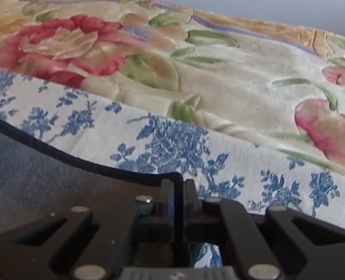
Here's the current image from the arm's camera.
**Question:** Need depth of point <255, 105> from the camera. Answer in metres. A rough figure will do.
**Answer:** I'd estimate 0.35 m.

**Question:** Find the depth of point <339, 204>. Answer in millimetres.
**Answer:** It's roughly 215 mm from the lens.

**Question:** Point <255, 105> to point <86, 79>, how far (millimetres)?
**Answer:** roughly 208 mm

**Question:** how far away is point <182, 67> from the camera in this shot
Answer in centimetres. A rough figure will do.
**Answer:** Roughly 42 cm.

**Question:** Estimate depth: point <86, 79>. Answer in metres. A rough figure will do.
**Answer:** Close to 0.34 m.

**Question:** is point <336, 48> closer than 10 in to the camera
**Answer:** No.

